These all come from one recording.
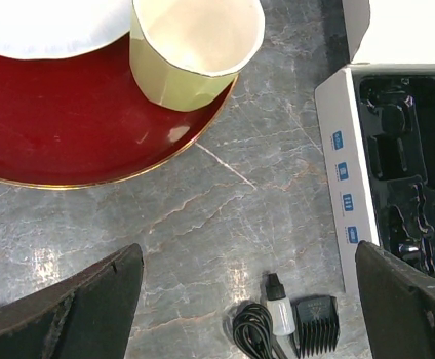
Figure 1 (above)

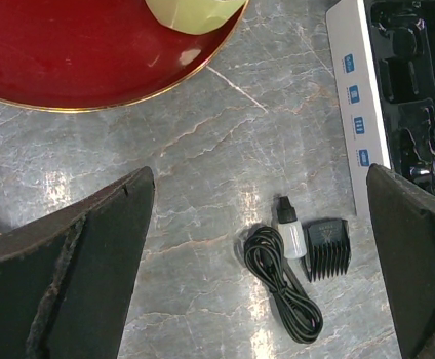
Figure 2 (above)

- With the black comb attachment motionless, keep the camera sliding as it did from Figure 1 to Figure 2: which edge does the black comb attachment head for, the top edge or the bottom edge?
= the top edge
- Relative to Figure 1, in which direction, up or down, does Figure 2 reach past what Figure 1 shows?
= down
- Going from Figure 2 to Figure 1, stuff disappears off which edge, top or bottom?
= bottom
